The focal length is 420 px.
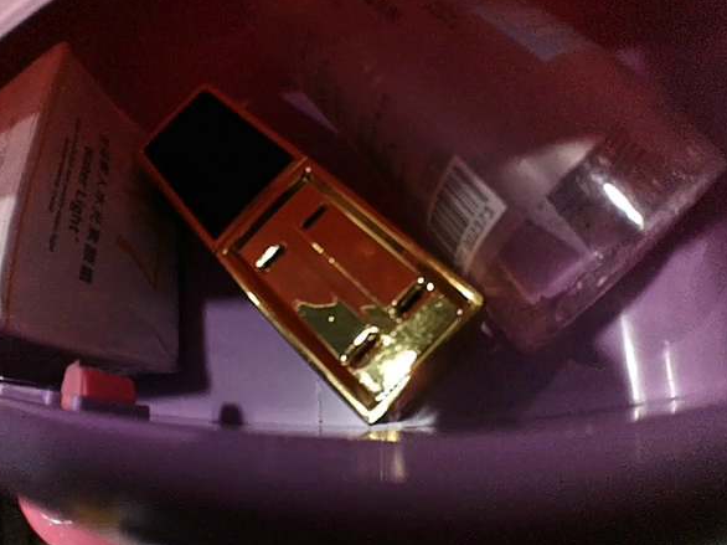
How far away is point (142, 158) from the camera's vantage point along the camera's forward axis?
3.26 inches

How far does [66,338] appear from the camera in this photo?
0.056 meters

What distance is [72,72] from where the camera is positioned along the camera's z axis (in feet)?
0.209

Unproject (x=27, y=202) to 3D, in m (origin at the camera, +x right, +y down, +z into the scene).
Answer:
(-0.053, -0.011, 0.052)

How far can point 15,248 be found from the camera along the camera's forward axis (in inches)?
1.90

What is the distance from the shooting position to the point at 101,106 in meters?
0.073

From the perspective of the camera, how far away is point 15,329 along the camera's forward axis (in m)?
0.046

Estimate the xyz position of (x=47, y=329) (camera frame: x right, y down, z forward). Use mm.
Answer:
(-49, 9, 52)

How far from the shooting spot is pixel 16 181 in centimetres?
5.1

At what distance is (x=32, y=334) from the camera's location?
0.162 feet

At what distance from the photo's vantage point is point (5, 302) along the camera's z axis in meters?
0.045
